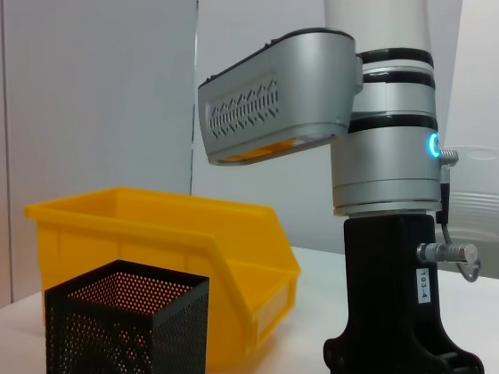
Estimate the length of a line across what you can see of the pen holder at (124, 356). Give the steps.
Physical size: about 9.6 cm
Edges: (45, 344), (206, 344)
Size in the image = 206 - 45 = 161 px
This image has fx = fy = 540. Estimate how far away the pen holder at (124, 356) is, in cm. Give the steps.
Depth = focal length * physical size / size in the image = 540 * 9.6 / 161 = 32.2 cm
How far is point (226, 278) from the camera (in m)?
0.41
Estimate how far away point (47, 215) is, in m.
0.46
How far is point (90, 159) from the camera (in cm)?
66.4
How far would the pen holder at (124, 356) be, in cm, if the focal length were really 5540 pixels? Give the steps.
Depth = focal length * physical size / size in the image = 5540 * 9.6 / 161 = 330.3 cm
